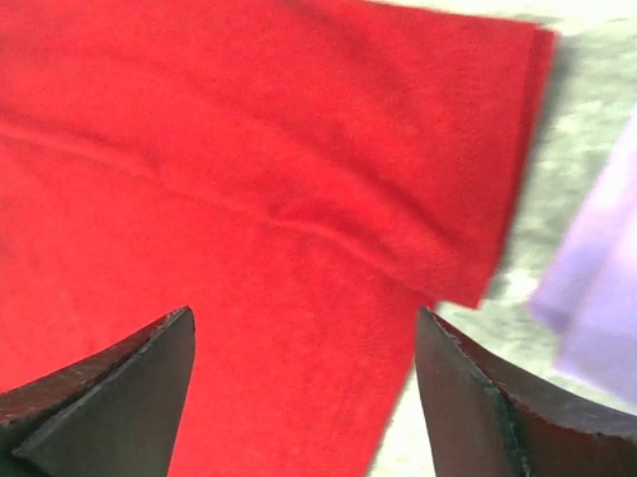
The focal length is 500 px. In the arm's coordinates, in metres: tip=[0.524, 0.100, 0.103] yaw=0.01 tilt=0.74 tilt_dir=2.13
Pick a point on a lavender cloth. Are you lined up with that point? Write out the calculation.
Lavender cloth: pixel (627, 289)
Spot straight below the gripper: (383, 261)
Gap right in the picture ≈ 0.085 m
Gap up in the picture ≈ 0.012 m (measured parallel to the ground, though from here the point appears below the landing spot)
Picture right, in the arm's axes = (cos(yaw), sin(yaw)) = (cos(0.01), sin(0.01)) = (1.000, 0.010)
Picture up, in the arm's axes = (-sin(yaw), cos(yaw)) = (-0.010, 1.000)
Move = gap right × picture right + gap up × picture up = 0.085 × (1.000, 0.010) + 0.012 × (-0.010, 1.000) = (0.085, 0.013) m
New position = tip + move = (0.524, 0.100) + (0.085, 0.013) = (0.609, 0.113) m
Length of the move = √(0.085² + 0.013²) = 0.086 m
Lined up (within 0.02 m)? 0.086 ≥ 0.02, so no
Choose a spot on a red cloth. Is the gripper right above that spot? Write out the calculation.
Red cloth: pixel (141, 140)
Spot straight below the gripper: (383, 261)
Gap right in the picture ≈ -0.137 m
Gap up in the picture ≈ 0.050 m
Picture right, in the arm's axes = (cos(yaw), sin(yaw)) = (cos(0.01), sin(0.01)) = (1.000, 0.010)
Picture up, in the arm's axes = (-sin(yaw), cos(yaw)) = (-0.010, 1.000)
Move = gap right × picture right + gap up × picture up = -0.137 × (1.000, 0.010) + 0.050 × (-0.010, 1.000) = (-0.138, 0.049) m
New position = tip + move = (0.524, 0.100) + (-0.138, 0.049) = (0.386, 0.149) m
Length of the move = √((-0.138)² + 0.049²) = 0.146 m
Lined up (within 0.02 m)? 0.146 ≥ 0.02, so no
